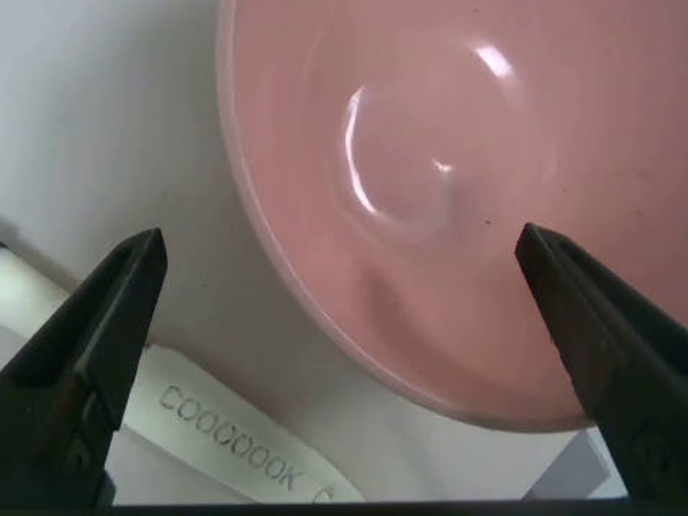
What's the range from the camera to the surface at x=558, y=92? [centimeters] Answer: That's 17.5 centimeters.
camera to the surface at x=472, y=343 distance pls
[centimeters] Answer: 13.6 centimeters or so.
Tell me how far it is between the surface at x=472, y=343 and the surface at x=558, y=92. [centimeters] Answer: I'd say 10.0 centimeters.
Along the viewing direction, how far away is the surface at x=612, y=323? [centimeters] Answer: The depth is 9.4 centimeters.
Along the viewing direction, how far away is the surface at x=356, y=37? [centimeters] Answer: 15.4 centimeters.
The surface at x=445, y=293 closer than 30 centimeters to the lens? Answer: Yes.
